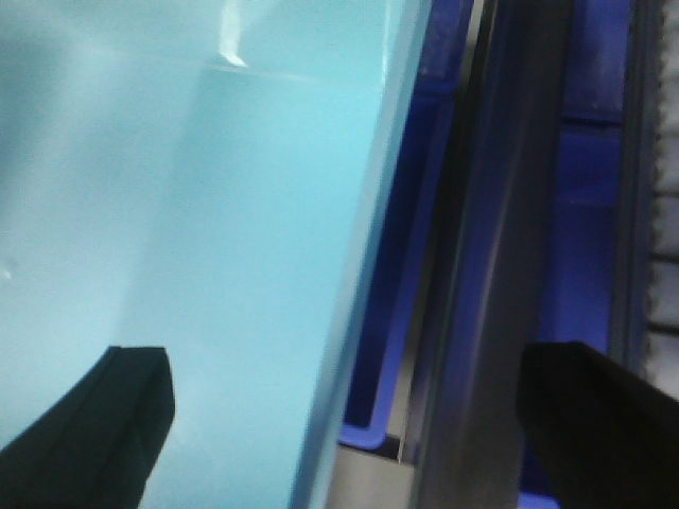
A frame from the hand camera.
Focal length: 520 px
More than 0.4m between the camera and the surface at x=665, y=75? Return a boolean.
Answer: false
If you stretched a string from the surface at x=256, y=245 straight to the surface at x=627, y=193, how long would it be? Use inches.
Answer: approximately 7.4in
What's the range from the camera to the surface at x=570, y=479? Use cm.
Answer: approximately 8.9cm
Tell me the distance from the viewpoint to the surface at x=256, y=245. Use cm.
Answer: approximately 21.7cm
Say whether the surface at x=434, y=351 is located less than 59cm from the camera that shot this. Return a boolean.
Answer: true
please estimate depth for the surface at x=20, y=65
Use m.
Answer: approximately 0.242m
